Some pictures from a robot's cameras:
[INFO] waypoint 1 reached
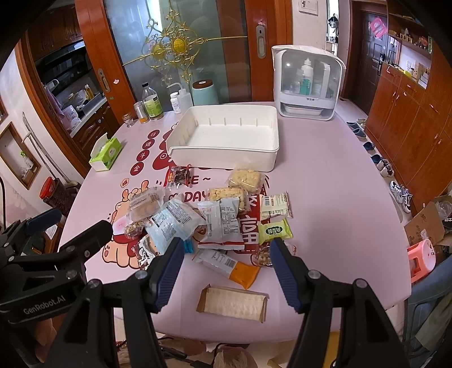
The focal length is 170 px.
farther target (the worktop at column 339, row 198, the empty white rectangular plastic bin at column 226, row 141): empty white rectangular plastic bin
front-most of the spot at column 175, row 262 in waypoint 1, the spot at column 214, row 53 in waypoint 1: spot at column 175, row 262 in waypoint 1
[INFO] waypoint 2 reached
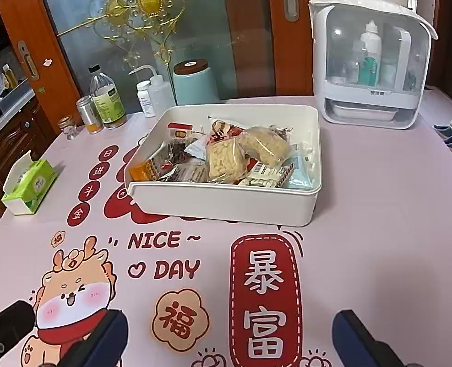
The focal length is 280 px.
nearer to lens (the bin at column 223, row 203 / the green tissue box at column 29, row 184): bin
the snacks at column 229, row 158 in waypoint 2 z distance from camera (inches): 18
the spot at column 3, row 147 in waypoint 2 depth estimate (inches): 49
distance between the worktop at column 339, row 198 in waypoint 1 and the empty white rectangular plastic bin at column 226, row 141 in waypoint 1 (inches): 16
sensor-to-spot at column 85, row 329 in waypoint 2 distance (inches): 13
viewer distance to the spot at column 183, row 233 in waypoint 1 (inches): 13
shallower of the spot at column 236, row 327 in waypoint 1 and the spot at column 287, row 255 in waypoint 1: spot at column 287, row 255 in waypoint 1
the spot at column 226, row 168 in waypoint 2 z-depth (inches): 18
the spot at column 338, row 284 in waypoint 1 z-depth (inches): 3
